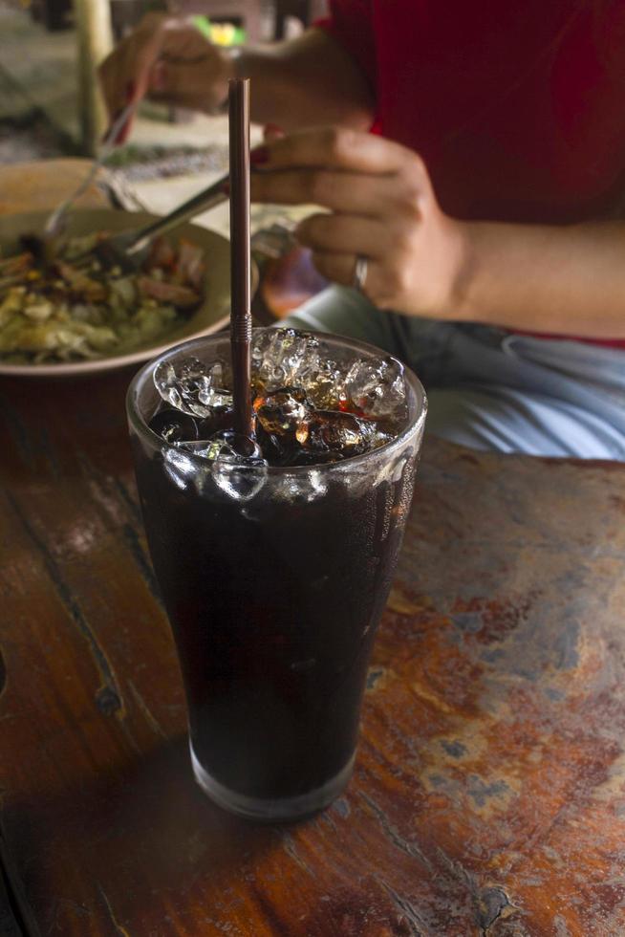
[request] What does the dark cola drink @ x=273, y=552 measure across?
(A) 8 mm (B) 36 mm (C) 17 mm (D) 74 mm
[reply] (D)
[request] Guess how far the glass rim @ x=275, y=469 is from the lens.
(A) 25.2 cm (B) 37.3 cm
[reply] (B)
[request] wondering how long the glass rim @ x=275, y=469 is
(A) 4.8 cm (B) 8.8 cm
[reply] (B)
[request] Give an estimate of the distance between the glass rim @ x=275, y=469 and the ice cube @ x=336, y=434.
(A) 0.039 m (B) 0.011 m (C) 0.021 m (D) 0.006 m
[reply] (A)
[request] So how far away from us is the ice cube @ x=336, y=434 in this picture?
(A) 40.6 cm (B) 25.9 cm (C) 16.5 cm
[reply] (A)
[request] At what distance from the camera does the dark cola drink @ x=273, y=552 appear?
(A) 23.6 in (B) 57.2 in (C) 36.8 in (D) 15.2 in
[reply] (D)
